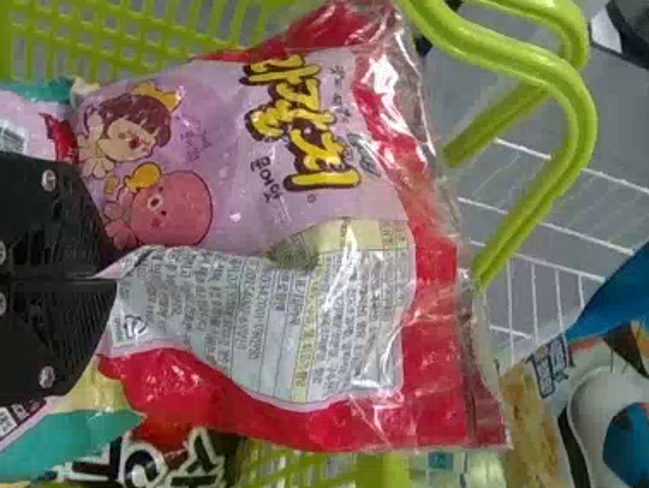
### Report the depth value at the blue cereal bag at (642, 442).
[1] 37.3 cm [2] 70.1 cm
1

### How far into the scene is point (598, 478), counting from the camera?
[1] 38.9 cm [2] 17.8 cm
1

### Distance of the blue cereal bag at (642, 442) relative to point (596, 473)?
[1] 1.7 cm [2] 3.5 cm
2

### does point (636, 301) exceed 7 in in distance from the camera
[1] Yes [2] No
1

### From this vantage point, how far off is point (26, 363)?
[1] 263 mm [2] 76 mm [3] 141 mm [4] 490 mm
3

